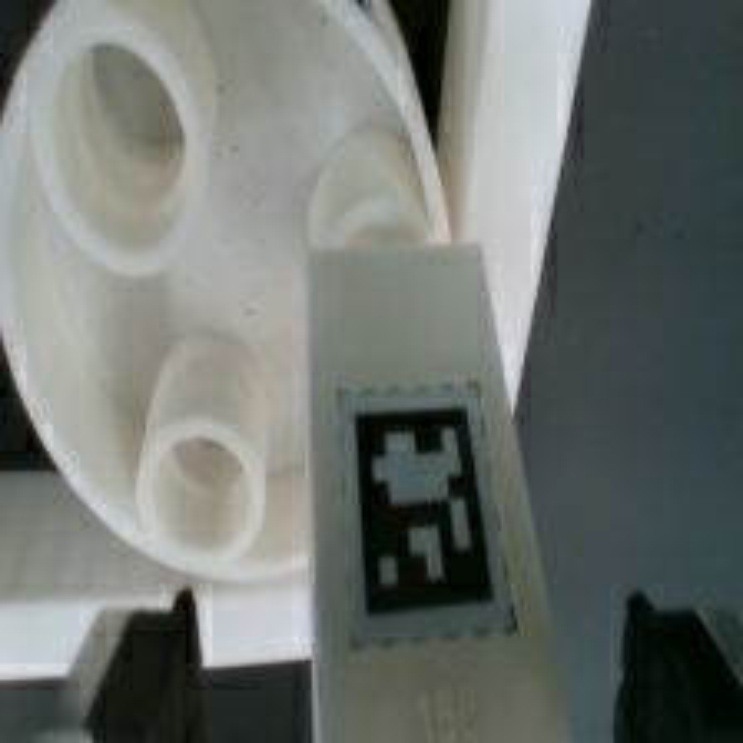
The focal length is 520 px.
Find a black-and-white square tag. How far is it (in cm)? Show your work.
Pixel: (422, 515)
Edges: (350, 518), (495, 510)
Size in the image = √((495 - 350)² + (518 - 510)²) = 145 px
Physical size ≈ 2.4 cm
Depth = focal length · physical size / size in the image = 520 · 2.4 / 145 = 8.6 cm
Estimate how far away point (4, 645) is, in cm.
15.5
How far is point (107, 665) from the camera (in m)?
0.070
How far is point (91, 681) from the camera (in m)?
0.069
